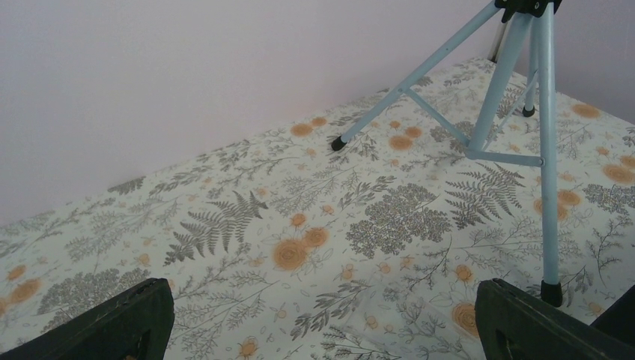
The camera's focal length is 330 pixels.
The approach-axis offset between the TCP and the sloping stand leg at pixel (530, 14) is 29.8 centimetres.
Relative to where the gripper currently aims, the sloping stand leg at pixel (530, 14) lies 21.0 centimetres right and 8.5 centimetres up.
